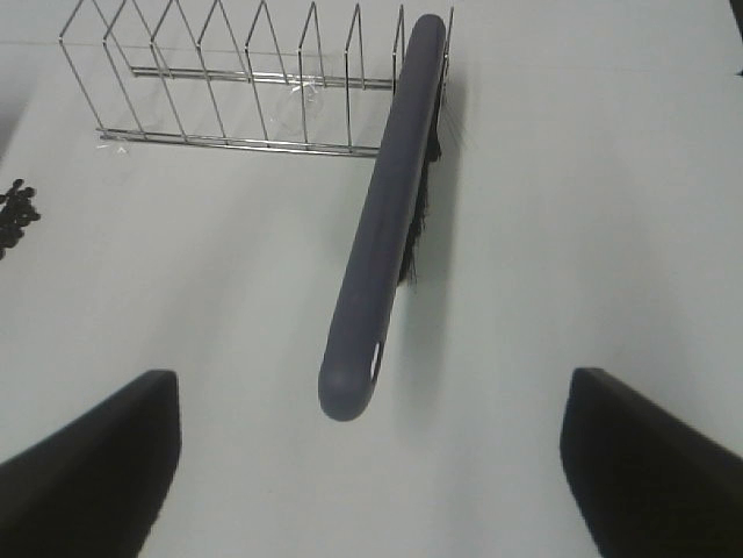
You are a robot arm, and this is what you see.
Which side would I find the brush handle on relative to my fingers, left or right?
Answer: right
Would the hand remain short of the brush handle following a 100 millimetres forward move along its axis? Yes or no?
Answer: Yes.
